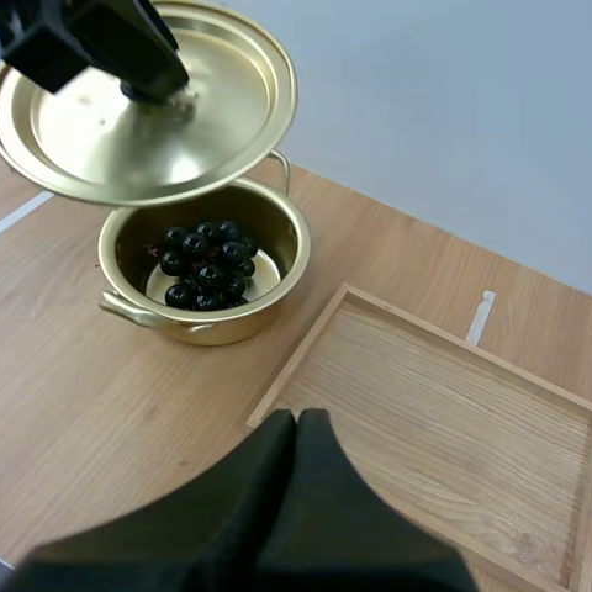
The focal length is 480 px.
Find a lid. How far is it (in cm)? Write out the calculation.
Location: (93, 130)
Edge pixels: (11, 165), (285, 53)
Size in the image = √((285 - 11)² + (165 - 53)²) = 296 px
Real size ≈ 16.3 cm
Depth = focal length × real size / size in the image = 480 × 16.3 / 296 = 26.4 cm
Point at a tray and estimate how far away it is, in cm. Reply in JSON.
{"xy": [449, 421], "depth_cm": 38.8}
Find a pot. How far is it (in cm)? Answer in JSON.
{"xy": [209, 326], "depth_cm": 35.2}
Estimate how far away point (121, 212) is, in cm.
38.6
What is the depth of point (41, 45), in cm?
15.4
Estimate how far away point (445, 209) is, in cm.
51.4
